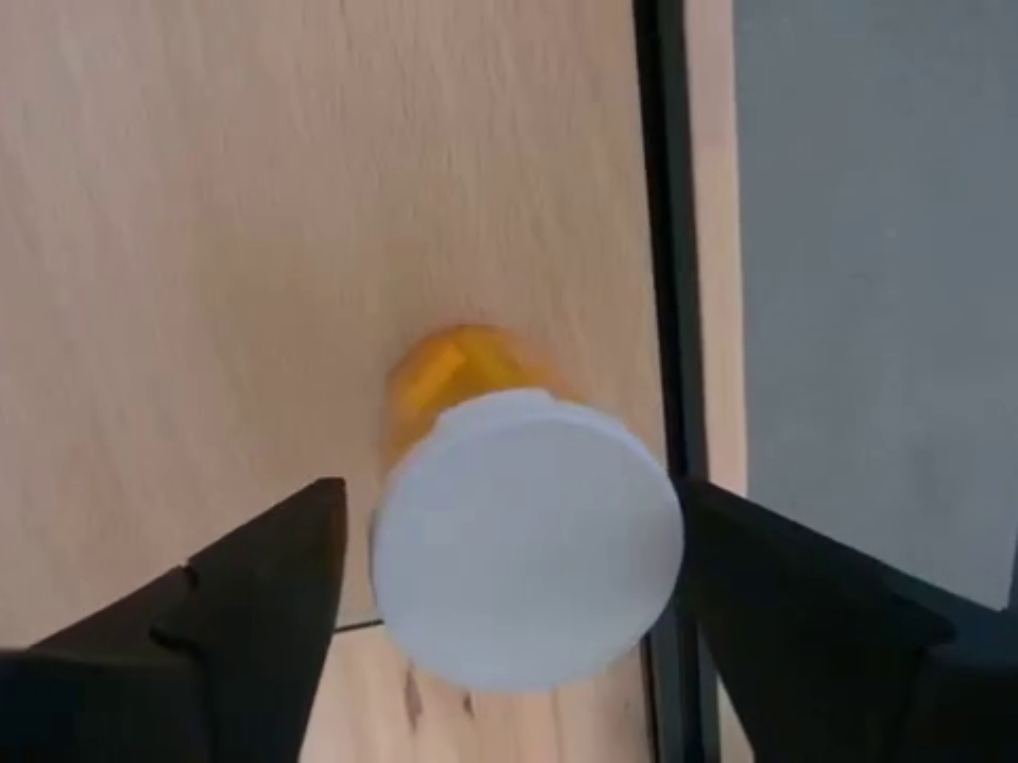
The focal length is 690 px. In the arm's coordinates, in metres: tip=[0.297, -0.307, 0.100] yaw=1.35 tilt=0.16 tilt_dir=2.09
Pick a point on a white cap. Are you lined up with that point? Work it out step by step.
White cap: pixel (524, 528)
Going straight down, the gripper lands at: (521, 504)
Offset right in the picture ≈ -0.003 m
Offset up in the picture ≈ 0.002 m
Picture right, in the arm's axes = (cos(yaw), sin(yaw)) = (cos(1.35), sin(1.35)) = (0.219, 0.976)
Picture up, in the arm's axes = (-sin(yaw), cos(yaw)) = (-0.976, 0.219)
Move = offset right × picture right + offset up × picture up = -0.003 × (0.219, 0.976) + 0.002 × (-0.976, 0.219) = (-0.003, -0.002) m
Goal = tip + move = (0.297, -0.307) + (-0.003, -0.002) = (0.294, -0.309) m
Length of the move = √((-0.003)² + (-0.002)²) = 0.004 m
Lined up (within 0.02 m)? 0.004 < 0.02, so yes
